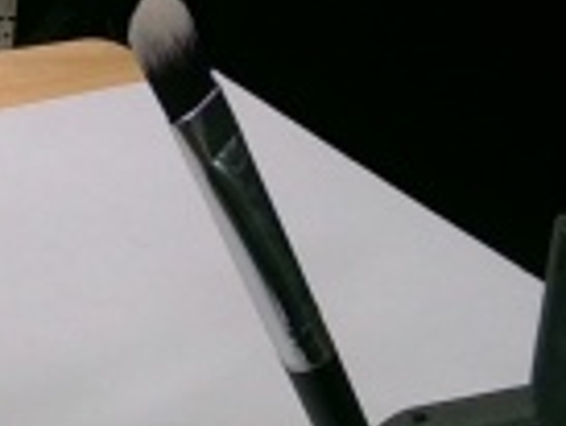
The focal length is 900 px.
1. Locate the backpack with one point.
no backpack visible
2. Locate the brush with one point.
(x=249, y=225)
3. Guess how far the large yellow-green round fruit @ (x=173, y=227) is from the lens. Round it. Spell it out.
not in this picture
